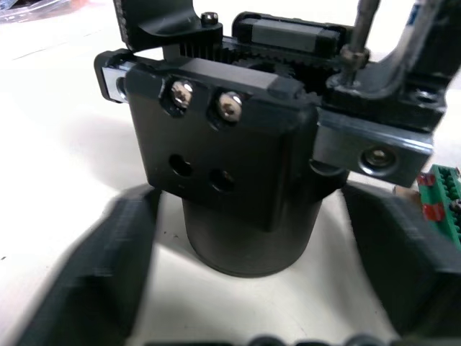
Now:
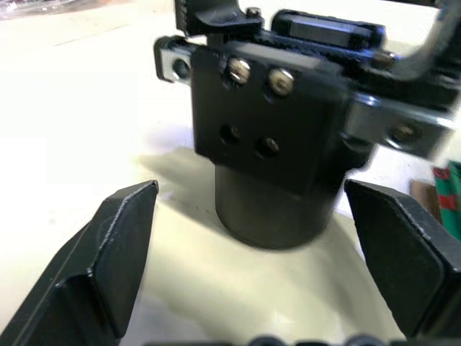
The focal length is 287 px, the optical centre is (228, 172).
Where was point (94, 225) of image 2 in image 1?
on the gripper
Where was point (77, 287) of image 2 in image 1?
on the gripper
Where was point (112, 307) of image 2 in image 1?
on the gripper
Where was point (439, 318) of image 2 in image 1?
on the gripper
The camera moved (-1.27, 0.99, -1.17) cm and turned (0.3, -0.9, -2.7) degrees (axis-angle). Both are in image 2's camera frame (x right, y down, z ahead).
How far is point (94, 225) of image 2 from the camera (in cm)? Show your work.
In image 1: it moves with the camera, so can't triangulate
Depth ≈ 6.7 cm
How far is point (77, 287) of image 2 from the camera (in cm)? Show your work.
In image 1: it moves with the camera, so can't triangulate
Depth ≈ 5.8 cm
